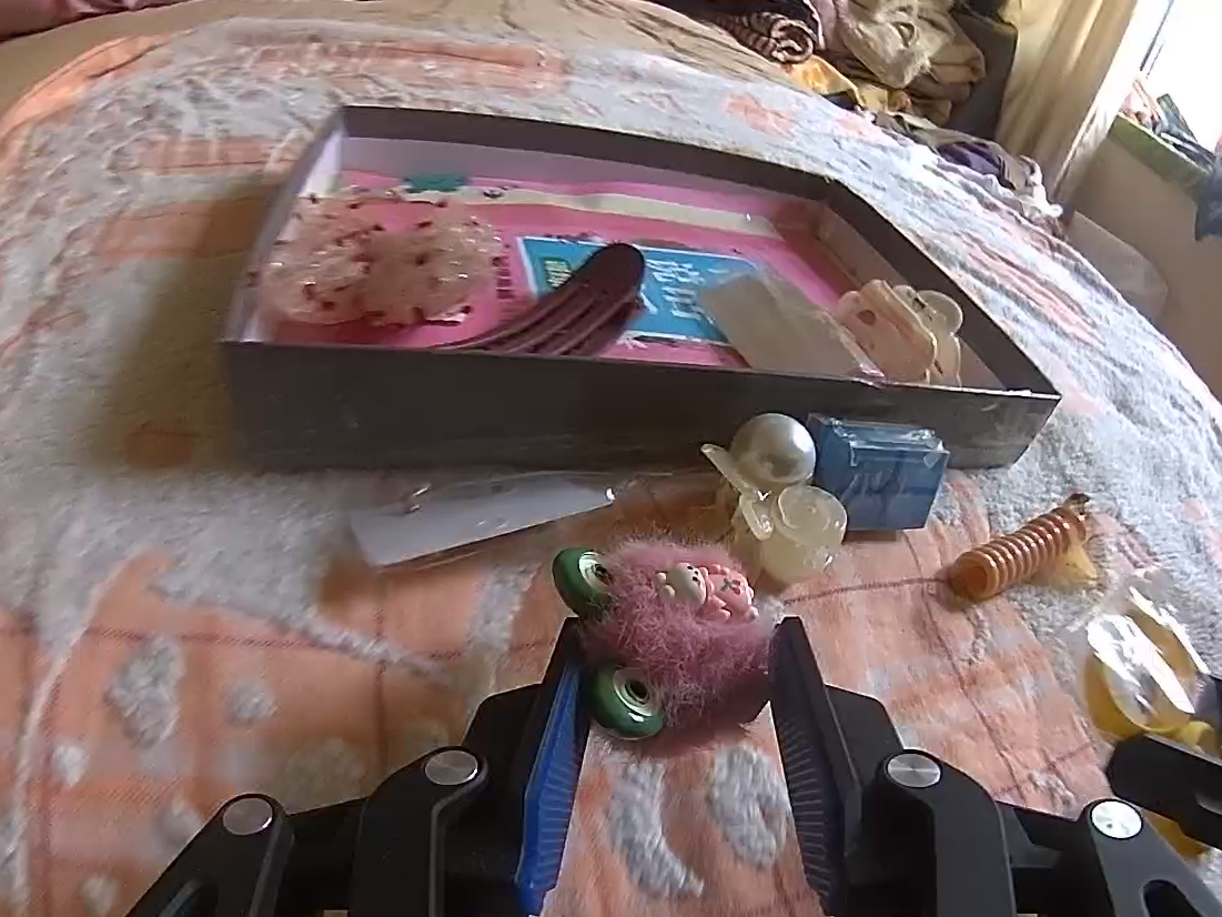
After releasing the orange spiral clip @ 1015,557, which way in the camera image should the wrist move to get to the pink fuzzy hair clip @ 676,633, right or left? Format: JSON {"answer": "left"}
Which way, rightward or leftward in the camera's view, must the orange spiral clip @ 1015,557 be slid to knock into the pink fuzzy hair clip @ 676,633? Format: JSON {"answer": "leftward"}
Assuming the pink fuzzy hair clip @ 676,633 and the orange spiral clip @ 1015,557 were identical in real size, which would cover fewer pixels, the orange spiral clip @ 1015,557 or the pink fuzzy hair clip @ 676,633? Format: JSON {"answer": "the orange spiral clip"}
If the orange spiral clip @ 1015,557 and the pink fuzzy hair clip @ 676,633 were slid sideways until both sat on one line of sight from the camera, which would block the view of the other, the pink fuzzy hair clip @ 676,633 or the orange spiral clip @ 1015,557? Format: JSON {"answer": "the pink fuzzy hair clip"}
